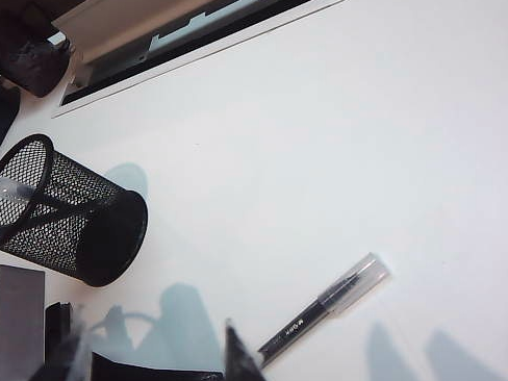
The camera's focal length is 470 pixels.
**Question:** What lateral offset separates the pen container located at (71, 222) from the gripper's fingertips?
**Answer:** 86 millimetres left to line up with the pen container located at (71, 222).

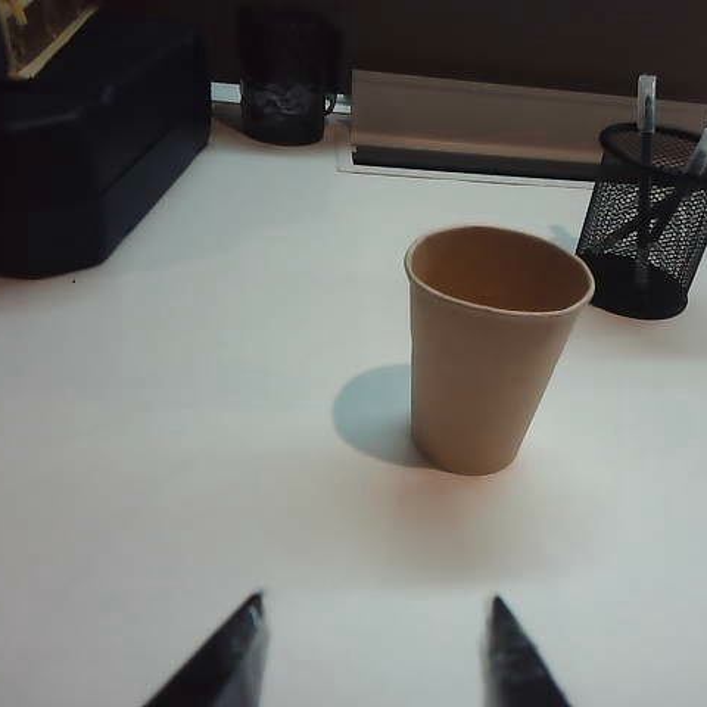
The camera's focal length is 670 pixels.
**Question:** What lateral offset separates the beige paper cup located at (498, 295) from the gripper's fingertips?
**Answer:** 34 millimetres right to line up with the beige paper cup located at (498, 295).

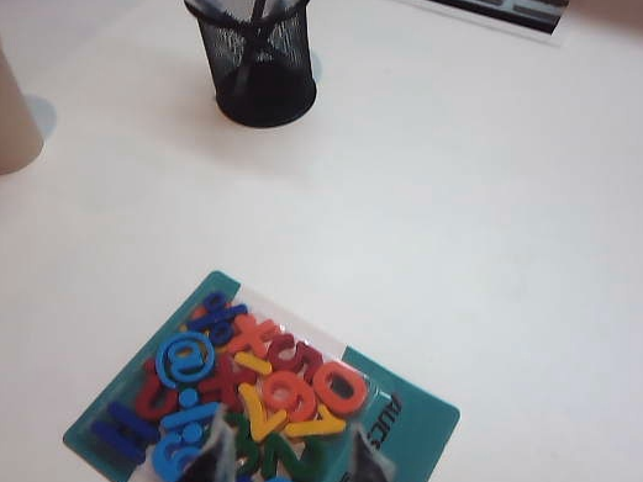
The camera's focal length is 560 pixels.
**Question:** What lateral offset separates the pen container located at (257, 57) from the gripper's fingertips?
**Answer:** 57 millimetres left to line up with the pen container located at (257, 57).

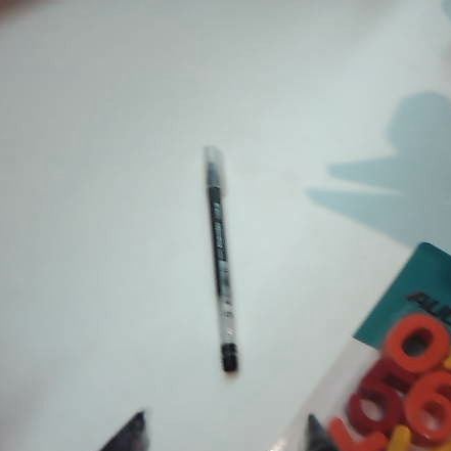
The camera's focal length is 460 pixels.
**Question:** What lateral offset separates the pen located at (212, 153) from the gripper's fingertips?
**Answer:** 31 millimetres left to line up with the pen located at (212, 153).

